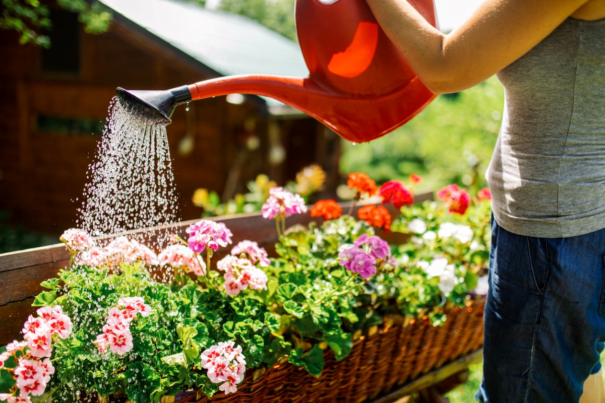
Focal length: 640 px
the pink geranium flower near (181,259) z distance from camera - 105 cm.
estimated depth of the magenta geranium flower near (208,236) - 103 cm.
